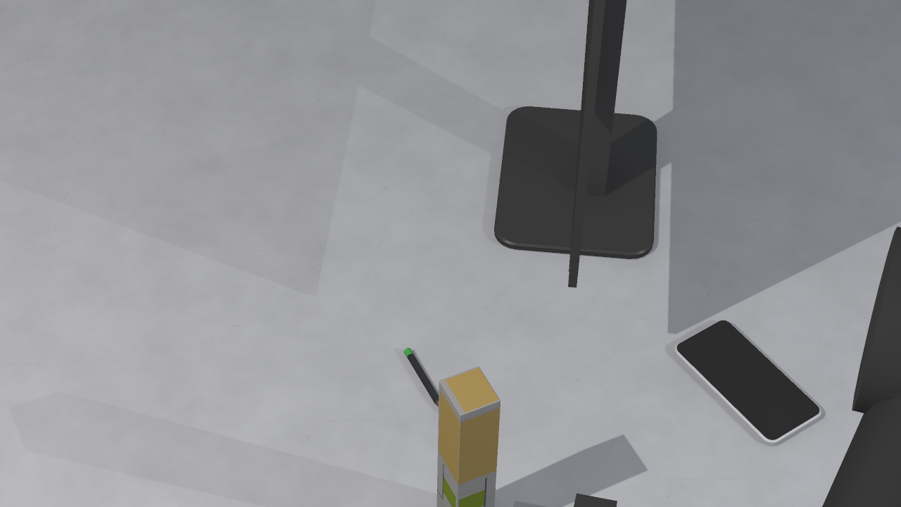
The range from the camera to the pencil seen at (421, 375) is 1.78 m.
The phone seen at (747, 382) is at a depth of 1.78 m.
Measured from the camera, the spot at pixel (614, 131) is 2.02 m away.
The camera sees the spot at pixel (516, 121) at a depth of 2.03 m.
The image puts the monitor seen at (553, 160) at a depth of 1.99 m.
Along the camera's viewing axis, the spot at pixel (681, 170) is 2.00 m out.
In camera coordinates, the spot at pixel (227, 124) has a depth of 2.03 m.
The distance from the camera to the spot at pixel (471, 295) comes out to 1.86 m.
